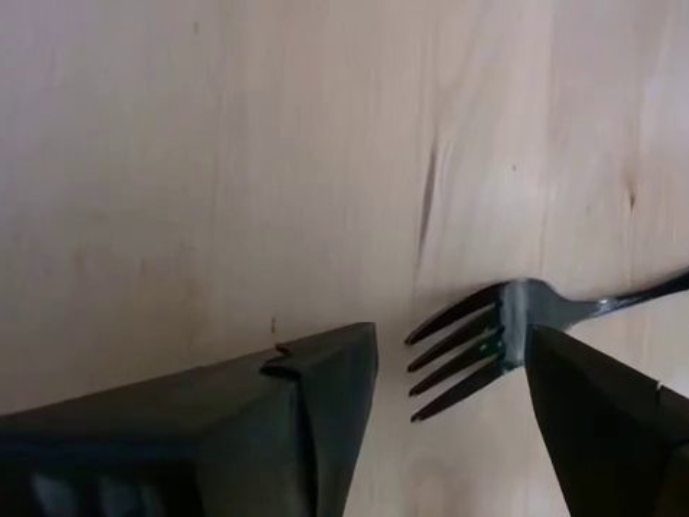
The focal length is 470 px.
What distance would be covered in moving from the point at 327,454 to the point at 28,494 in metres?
0.04

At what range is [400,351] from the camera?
10.9 centimetres

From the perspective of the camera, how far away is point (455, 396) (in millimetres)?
115

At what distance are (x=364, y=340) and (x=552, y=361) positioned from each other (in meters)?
0.04

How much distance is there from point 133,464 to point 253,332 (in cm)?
5.7

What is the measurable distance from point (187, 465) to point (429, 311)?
8.2 cm

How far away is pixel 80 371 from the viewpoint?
83 millimetres

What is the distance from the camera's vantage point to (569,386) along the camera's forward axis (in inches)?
2.95

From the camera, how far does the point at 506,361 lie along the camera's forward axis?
0.11 metres

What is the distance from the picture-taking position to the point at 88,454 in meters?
0.04

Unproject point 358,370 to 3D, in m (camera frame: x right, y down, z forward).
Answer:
(0.003, 0.021, 0.090)

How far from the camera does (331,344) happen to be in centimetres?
8.5

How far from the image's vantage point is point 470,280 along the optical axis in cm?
11.6

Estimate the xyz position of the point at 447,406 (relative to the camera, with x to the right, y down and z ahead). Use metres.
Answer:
(0.026, 0.037, 0.114)

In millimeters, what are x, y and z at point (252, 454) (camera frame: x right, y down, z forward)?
(-9, 19, 45)

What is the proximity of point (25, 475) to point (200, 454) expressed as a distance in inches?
0.56

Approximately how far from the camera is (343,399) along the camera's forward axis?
0.08 metres
